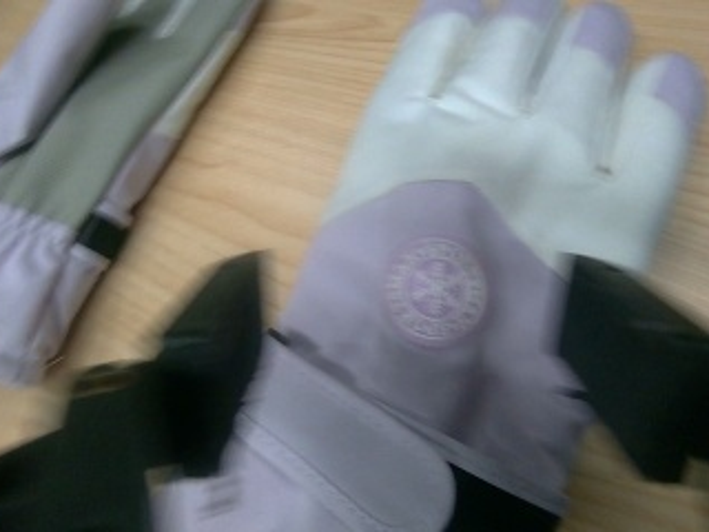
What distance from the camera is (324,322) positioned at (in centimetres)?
15.5

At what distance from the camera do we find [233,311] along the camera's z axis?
0.076 meters

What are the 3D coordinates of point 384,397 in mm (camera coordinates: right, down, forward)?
(9, 38, 139)

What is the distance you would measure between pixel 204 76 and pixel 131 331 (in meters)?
0.117

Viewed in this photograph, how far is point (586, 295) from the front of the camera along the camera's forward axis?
0.273 feet

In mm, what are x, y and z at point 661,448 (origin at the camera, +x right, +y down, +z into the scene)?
(42, 25, 64)

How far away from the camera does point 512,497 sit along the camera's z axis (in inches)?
4.65

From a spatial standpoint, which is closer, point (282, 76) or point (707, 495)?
point (707, 495)

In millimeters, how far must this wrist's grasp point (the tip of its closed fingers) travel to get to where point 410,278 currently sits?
27

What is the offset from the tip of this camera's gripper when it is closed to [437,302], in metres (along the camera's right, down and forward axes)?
(0.012, 0.004, 0.020)

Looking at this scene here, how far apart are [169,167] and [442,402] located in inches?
6.54

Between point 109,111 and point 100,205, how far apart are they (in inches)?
1.69

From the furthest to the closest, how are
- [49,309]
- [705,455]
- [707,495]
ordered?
[49,309], [707,495], [705,455]

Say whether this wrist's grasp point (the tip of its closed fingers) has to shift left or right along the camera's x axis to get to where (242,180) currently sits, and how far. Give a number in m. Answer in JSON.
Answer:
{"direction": "left", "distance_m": 0.060}

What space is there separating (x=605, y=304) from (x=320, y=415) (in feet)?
0.295

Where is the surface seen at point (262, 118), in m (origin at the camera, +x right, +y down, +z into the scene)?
(-0.042, -0.068, 0.222)

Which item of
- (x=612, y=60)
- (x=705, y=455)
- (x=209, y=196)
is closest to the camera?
(x=705, y=455)

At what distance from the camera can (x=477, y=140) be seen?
0.525 ft

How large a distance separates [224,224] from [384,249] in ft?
0.282

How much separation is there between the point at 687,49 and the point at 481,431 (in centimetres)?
17.0

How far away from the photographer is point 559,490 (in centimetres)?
12.9

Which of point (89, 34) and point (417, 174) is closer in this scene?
point (417, 174)

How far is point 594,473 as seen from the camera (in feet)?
0.463

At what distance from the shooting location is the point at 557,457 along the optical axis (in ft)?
0.401

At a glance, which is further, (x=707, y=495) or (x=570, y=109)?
(x=570, y=109)

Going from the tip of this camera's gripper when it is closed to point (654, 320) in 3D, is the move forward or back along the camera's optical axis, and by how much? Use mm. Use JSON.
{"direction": "back", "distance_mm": 44}

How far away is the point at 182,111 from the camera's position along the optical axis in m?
0.217
